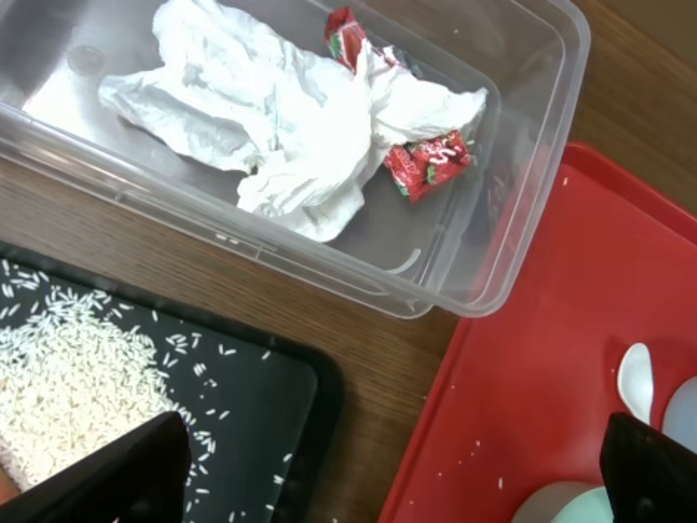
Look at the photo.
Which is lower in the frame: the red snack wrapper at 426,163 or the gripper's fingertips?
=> The gripper's fingertips
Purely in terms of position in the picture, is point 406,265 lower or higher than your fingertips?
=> Higher
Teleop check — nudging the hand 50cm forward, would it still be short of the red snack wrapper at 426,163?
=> No
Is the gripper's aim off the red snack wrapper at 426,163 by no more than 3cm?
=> Yes
